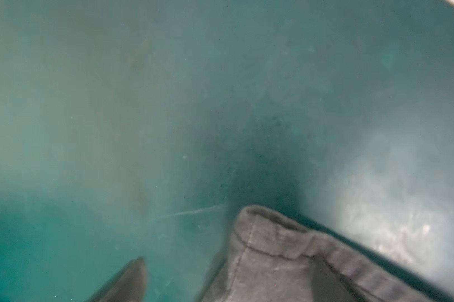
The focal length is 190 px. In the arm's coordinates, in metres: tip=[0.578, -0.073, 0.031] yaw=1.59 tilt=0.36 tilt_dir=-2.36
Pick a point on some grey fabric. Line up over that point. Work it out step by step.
Grey fabric: at (259, 299)
Spot straight below the gripper: (227, 255)
Offset right in the picture ≈ 0.019 m
Offset up in the picture ≈ -0.024 m
Picture right, in the arm's axes = (cos(yaw), sin(yaw)) = (cos(1.59), sin(1.59)) = (-0.019, 1.000)
Picture up, in the arm's axes = (-sin(yaw), cos(yaw)) = (-1.000, -0.019)
Move = offset right * picture right + offset up * picture up = 0.019 * (-0.019, 1.000) + (-0.024) * (-1.000, -0.019) = (0.024, 0.019) m
Target = tip + move = (0.578, -0.073) + (0.024, 0.019) = (0.602, -0.054) m
Length of the move = sqrt(0.024^2 + 0.019^2) = 0.031 m
Lined up before moving (within 0.02 m)? 0.031 >= 0.02, so no
